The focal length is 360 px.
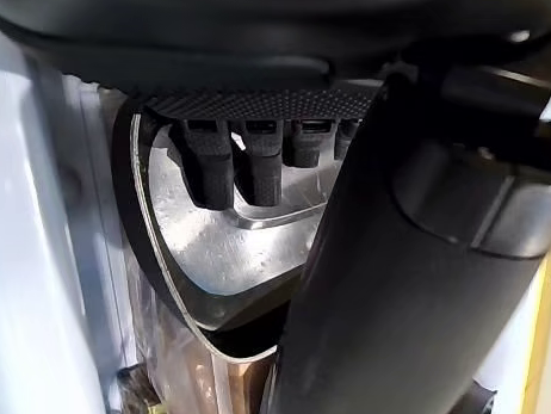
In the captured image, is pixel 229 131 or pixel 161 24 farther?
pixel 229 131

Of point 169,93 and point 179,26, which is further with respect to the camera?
point 169,93

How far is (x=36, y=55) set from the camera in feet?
0.21

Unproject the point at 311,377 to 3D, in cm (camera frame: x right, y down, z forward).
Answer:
(0.9, 4.2, 9.0)

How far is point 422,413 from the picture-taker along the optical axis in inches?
3.30

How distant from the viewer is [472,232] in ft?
0.20

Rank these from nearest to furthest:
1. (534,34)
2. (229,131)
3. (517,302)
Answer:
(534,34), (517,302), (229,131)

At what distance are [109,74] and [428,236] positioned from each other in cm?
6.6

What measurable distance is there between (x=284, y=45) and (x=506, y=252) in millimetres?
51

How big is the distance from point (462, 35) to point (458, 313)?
49mm

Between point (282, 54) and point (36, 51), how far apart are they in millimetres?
43

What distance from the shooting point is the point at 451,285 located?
0.07m

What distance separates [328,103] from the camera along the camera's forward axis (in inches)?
3.11

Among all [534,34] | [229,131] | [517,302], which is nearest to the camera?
[534,34]

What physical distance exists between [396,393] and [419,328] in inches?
0.76

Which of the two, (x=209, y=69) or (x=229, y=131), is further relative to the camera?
(x=229, y=131)

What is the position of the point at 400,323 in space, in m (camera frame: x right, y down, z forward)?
(0.025, 0.024, 0.074)

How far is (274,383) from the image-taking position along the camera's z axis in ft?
0.33

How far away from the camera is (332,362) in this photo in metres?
0.09

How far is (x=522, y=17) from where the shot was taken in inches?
1.89

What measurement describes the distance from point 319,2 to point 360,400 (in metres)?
0.08

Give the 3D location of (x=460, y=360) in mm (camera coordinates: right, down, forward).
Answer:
(39, 32, 76)

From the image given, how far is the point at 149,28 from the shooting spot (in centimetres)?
5.6
